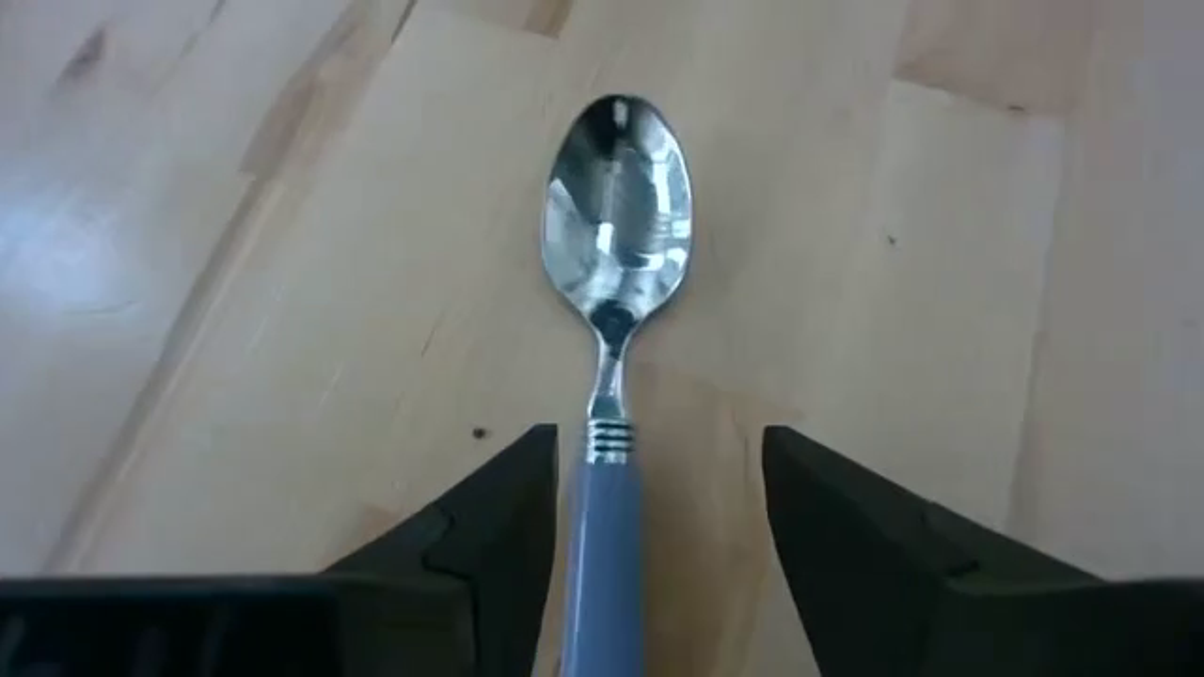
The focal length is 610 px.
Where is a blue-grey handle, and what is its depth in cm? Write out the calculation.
Pixel: (604, 614)
Opposite edges: (572, 548), (640, 548)
Size in the image = 640 − 572 = 68 px
Actual size ≈ 1.3 cm
Depth = focal length × actual size / size in the image = 610 × 1.3 / 68 = 11.7 cm
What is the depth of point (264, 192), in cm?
15.5
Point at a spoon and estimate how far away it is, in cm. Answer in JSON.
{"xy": [616, 209], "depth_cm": 13.8}
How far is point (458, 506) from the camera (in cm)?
7.2
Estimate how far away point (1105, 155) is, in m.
0.146
